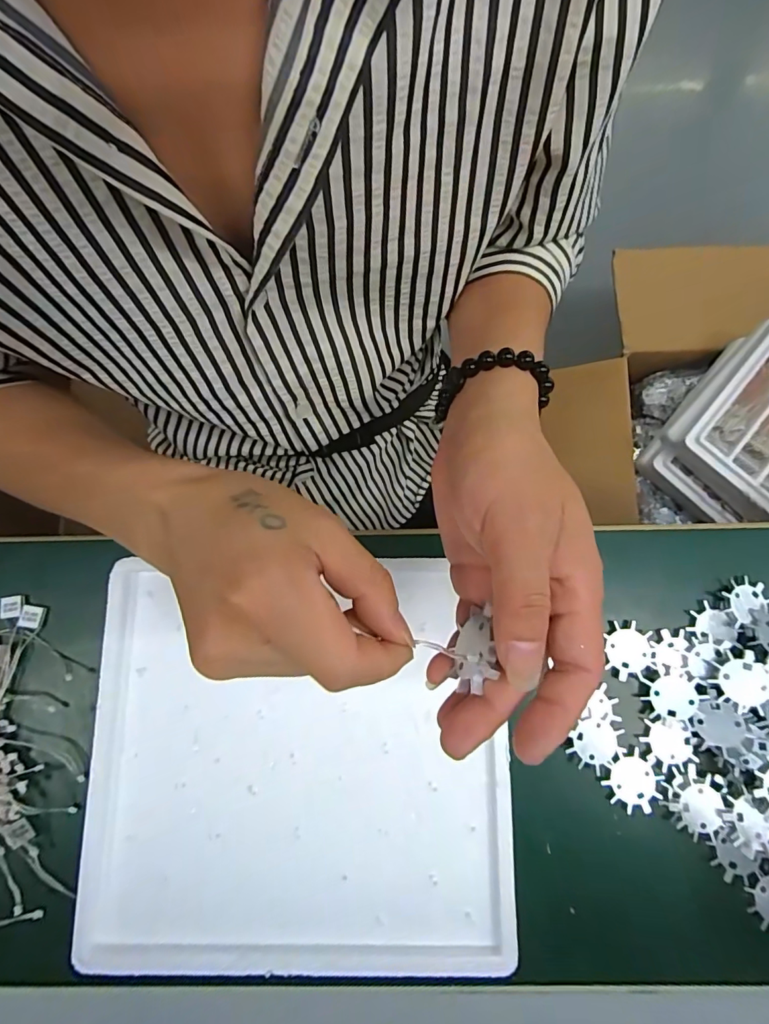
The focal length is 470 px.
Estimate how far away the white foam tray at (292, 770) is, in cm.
31.3
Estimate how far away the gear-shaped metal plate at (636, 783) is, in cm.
32.0
